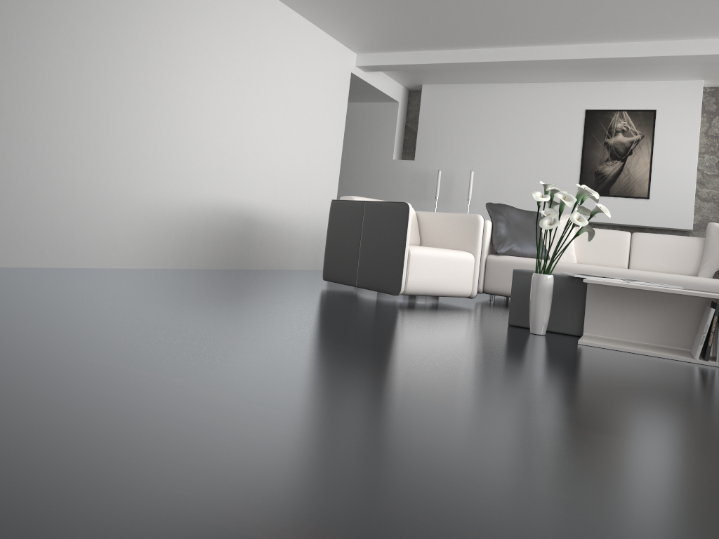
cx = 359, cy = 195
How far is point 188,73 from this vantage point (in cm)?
476

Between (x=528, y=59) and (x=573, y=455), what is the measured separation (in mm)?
5470

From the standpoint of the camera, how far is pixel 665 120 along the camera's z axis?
682cm

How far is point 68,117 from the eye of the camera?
3.86m

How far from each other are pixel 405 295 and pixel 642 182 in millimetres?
3932

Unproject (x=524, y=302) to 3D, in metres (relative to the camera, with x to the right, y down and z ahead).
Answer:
(0.91, 0.60, 3.42)

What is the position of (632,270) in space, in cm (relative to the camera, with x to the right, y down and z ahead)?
(204, 56, 461)

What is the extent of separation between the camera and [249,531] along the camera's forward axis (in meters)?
0.80

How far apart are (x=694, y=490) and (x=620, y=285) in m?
1.91

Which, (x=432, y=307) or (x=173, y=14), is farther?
(x=173, y=14)

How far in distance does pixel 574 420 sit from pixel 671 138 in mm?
6086

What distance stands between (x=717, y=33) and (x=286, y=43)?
3846 millimetres

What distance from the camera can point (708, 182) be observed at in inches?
268

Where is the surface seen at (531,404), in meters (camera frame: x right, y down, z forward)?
(0.46, 0.56, 1.66)

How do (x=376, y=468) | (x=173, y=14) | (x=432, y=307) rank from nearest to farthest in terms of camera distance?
1. (x=376, y=468)
2. (x=432, y=307)
3. (x=173, y=14)

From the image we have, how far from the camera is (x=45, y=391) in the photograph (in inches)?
51.1

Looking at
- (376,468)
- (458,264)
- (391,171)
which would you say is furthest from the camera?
(391,171)

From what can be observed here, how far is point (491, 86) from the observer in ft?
25.4

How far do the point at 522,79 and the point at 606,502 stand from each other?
22.5ft

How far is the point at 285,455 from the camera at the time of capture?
1080 mm

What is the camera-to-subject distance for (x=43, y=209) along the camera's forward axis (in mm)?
3750

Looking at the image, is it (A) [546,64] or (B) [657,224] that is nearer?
(A) [546,64]

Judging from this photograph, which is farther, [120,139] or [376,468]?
[120,139]
